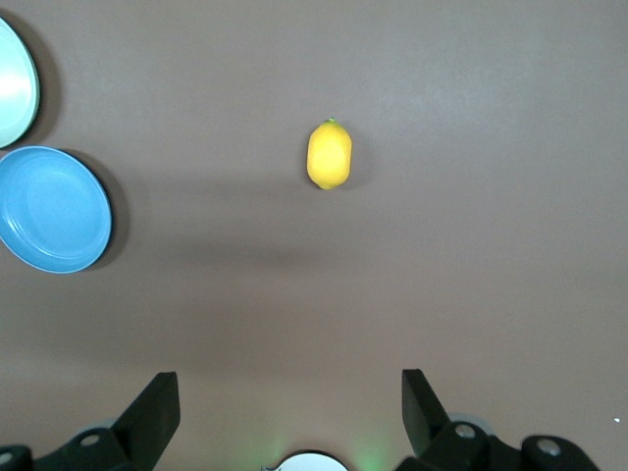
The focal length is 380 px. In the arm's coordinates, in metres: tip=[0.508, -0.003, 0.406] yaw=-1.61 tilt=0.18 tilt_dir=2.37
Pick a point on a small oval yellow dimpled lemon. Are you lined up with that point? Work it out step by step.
Small oval yellow dimpled lemon: at (330, 141)
Spot straight below the gripper: (339, 209)
Offset right in the image ≈ -0.009 m
Offset up in the image ≈ 0.096 m
Image right, in the arm's axes = (cos(yaw), sin(yaw)) = (cos(-1.61), sin(-1.61)) = (-0.039, -0.999)
Image up, in the arm's axes = (-sin(yaw), cos(yaw)) = (0.999, -0.039)
Move = offset right · image right + offset up · image up = -0.009 · (-0.039, -0.999) + 0.096 · (0.999, -0.039) = (0.096, 0.005) m
Target = tip + move = (0.508, -0.003) + (0.096, 0.005) = (0.604, 0.002) m
Distance to move = √(0.096² + 0.005²) = 0.096 m
Lined up (within 0.02 m)? 0.096 ≥ 0.02, so no
